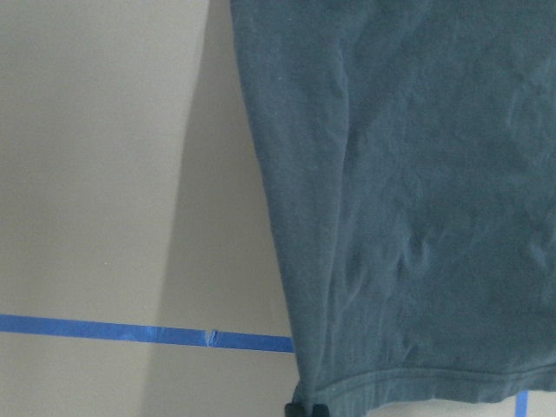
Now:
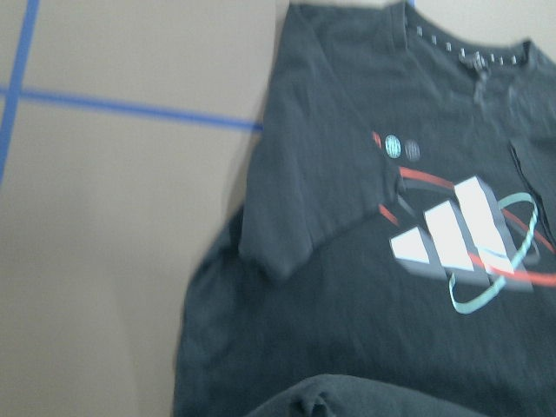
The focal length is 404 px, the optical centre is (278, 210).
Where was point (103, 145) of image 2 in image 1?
out of view
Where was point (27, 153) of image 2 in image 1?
out of view
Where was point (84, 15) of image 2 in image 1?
out of view
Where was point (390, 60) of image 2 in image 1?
out of view
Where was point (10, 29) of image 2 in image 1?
out of view
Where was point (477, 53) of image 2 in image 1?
out of view
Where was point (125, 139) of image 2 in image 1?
out of view
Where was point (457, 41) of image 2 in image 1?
out of view
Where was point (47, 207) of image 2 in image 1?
out of view
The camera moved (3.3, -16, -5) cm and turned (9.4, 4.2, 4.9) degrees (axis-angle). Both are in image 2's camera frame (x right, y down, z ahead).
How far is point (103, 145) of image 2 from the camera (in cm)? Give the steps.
Same point in image 1: out of view, so can't triangulate
Estimated depth ≈ 35.1 cm
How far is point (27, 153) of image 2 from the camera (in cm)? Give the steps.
Same point in image 1: out of view, so can't triangulate
Estimated depth ≈ 33.3 cm
